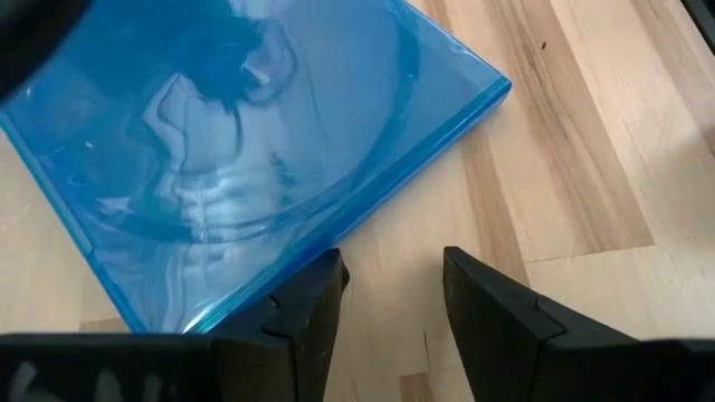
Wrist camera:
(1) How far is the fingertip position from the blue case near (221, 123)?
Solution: 80 millimeters.
